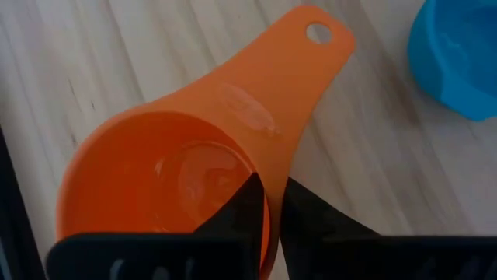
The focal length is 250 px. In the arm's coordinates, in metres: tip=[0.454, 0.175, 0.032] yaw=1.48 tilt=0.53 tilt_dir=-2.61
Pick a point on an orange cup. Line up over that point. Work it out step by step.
Orange cup: pixel (194, 162)
Where the gripper would land: (289, 179)
Gap right in the picture ≈ -0.043 m
Gap up in the picture ≈ 0.009 m
Picture right, in the arm's axes = (cos(yaw), sin(yaw)) = (cos(1.48), sin(1.48)) = (0.091, 0.996)
Picture up, in the arm's axes = (-sin(yaw), cos(yaw)) = (-0.996, 0.091)
Move = gap right × picture right + gap up × picture up = -0.043 × (0.091, 0.996) + 0.009 × (-0.996, 0.091) = (-0.013, -0.042) m
Target = tip + move = (0.454, 0.175) + (-0.013, -0.042) = (0.441, 0.133) m
Length of the move = √((-0.013)² + (-0.042)²) = 0.044 m
Lined up to begin with (within 0.02 m)? 0.044 ≥ 0.02, so no
